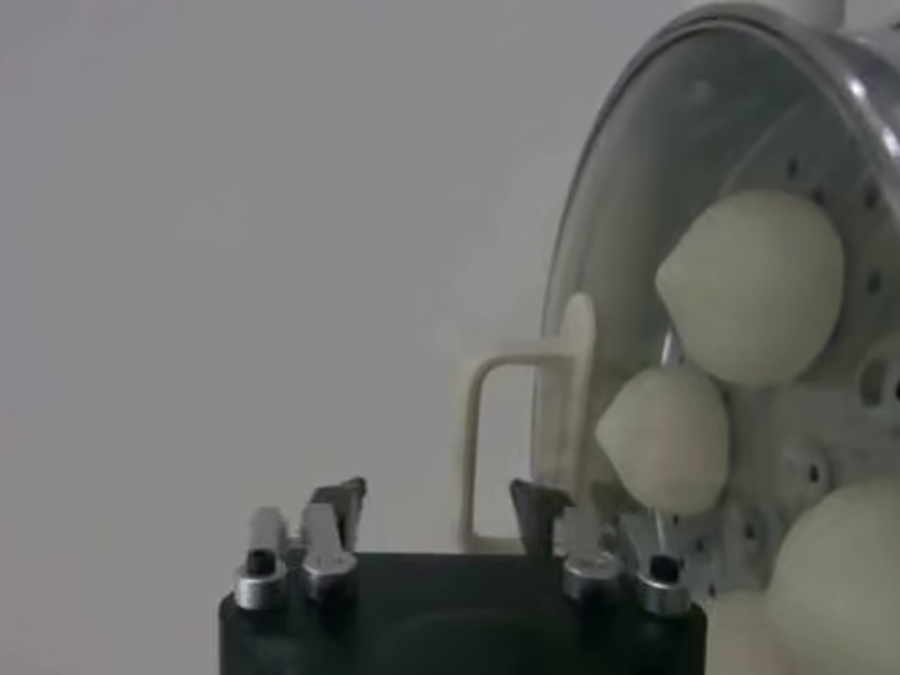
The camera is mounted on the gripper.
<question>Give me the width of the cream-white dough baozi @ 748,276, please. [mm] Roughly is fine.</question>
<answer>63</answer>
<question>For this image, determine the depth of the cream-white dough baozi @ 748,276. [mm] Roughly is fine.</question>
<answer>216</answer>
